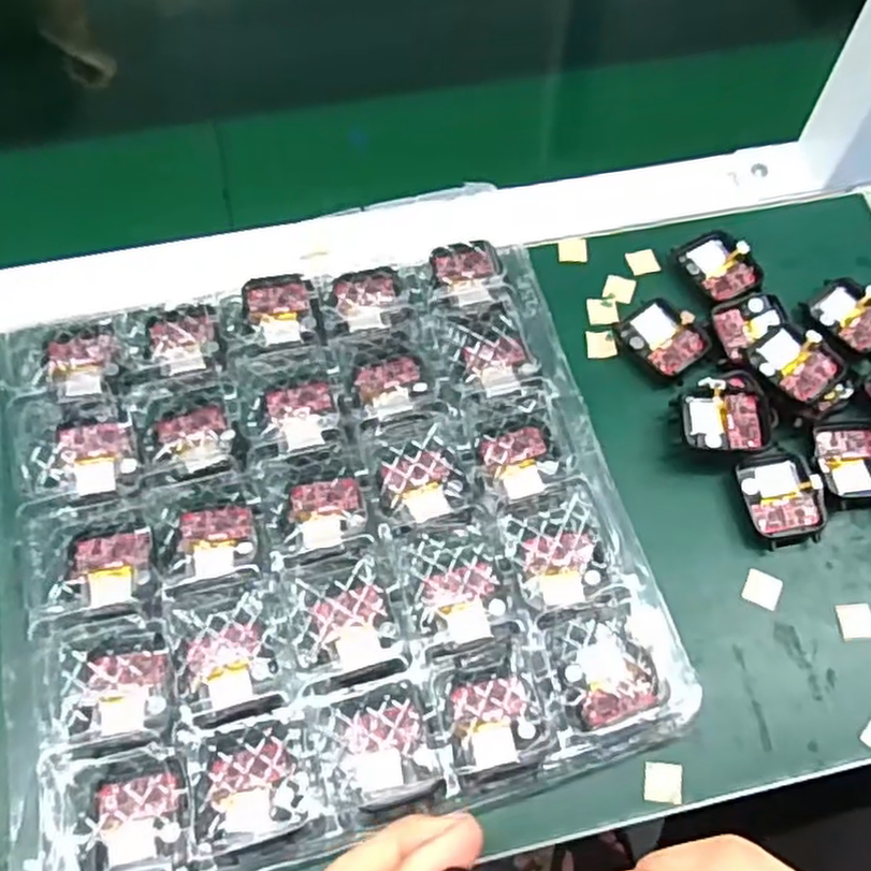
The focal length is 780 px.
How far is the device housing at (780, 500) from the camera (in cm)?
37.6
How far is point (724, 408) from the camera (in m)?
0.38
